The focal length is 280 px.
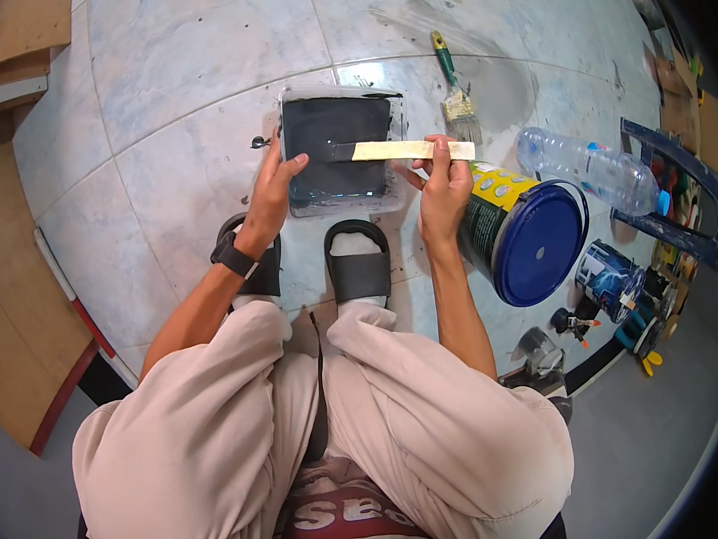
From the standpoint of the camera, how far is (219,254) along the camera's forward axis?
0.303 meters

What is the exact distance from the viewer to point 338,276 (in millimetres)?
453

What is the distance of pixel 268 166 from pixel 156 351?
27.7 cm

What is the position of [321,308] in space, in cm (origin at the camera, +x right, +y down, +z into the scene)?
(-7.2, 7.6, 52.7)

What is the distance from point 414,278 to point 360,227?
0.163 metres

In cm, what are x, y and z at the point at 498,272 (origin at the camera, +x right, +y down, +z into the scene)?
(17.7, 0.4, 32.0)

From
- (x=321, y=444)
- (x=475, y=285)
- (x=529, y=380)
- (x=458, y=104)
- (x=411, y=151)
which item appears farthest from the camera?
(x=529, y=380)

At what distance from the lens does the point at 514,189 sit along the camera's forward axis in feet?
1.032

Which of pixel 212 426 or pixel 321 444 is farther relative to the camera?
pixel 321 444

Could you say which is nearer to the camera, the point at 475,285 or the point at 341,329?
the point at 341,329

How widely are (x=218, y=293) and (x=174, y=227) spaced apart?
0.638 ft

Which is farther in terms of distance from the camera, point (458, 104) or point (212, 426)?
point (458, 104)

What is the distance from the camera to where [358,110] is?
0.335m

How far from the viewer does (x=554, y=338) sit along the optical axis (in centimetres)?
78.3

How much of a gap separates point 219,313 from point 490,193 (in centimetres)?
39.6

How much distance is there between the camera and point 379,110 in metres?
0.338

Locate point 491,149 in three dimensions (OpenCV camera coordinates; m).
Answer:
(0.248, -0.217, 0.434)

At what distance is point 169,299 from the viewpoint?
45.2 centimetres

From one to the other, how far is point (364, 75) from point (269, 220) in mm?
267

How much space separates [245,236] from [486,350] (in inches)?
13.79

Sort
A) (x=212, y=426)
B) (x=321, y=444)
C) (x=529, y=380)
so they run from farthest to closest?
(x=529, y=380) → (x=321, y=444) → (x=212, y=426)

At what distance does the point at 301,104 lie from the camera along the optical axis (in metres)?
0.310

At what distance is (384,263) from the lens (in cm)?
46.7
